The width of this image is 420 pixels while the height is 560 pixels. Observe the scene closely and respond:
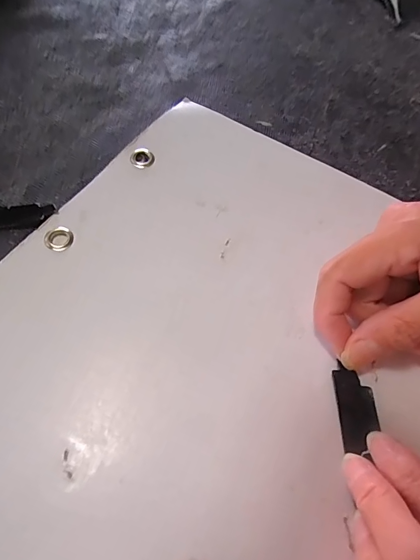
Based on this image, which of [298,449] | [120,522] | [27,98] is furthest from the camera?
[27,98]

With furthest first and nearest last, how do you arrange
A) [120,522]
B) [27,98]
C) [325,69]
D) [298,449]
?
[325,69] > [27,98] > [298,449] > [120,522]

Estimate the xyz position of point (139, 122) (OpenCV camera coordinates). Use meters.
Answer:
(-0.052, -0.116, 0.272)

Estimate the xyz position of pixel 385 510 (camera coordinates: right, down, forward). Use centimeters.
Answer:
(6.2, 8.1, 13.1)

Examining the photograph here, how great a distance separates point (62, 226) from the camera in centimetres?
21.9

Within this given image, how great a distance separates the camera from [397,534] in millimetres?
121

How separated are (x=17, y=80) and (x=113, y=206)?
0.155m

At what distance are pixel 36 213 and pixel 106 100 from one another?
0.114 metres

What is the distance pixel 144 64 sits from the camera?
311 mm

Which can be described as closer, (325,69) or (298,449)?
(298,449)

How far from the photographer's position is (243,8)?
0.364 metres

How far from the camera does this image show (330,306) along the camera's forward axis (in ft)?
0.589

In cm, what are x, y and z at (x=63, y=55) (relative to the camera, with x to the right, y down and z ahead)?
(-12.2, -18.8, 31.1)

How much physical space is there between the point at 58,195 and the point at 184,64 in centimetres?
16.7

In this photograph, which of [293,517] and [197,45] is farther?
[197,45]

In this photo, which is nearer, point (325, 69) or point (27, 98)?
point (27, 98)

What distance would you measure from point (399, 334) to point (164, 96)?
240 mm

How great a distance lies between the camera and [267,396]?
0.597ft

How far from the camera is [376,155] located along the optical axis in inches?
10.80

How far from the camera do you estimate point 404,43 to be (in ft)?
1.148

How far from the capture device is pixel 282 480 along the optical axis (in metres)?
0.166
